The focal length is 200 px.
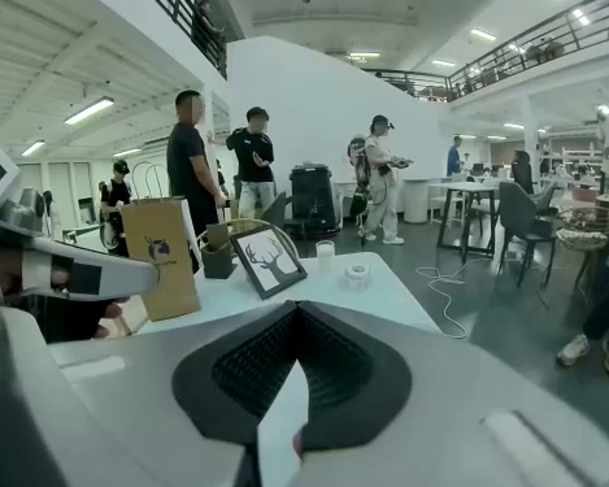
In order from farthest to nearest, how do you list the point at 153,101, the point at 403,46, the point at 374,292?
the point at 403,46 → the point at 153,101 → the point at 374,292

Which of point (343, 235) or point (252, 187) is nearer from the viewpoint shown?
point (252, 187)

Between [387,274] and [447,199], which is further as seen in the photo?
[447,199]

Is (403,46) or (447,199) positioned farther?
(403,46)

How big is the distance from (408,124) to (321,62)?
1.765m

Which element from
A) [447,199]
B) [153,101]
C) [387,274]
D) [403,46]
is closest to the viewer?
[387,274]

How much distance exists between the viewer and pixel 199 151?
1.107 meters

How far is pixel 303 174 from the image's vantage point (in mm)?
2387

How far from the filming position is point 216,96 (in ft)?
7.757

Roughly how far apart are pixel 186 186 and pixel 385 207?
1.958 metres

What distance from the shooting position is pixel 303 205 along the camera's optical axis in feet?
7.896

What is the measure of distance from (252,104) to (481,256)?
3.664 metres

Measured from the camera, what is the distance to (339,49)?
358.1 centimetres

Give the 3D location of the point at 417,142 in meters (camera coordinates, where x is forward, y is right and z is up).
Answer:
(2.706, 1.893, 1.615)

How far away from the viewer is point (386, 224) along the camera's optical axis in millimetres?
2192

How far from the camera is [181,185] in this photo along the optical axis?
3.739ft

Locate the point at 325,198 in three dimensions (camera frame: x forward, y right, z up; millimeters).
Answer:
(2435, 265, 573)

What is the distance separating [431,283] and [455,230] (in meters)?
1.356

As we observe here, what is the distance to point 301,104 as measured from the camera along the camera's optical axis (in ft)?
8.363

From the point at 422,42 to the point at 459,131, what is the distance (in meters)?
2.604

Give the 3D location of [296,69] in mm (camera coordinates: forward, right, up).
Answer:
(2383, -125, 2738)

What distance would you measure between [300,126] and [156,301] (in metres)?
2.969

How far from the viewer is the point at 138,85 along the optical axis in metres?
1.763
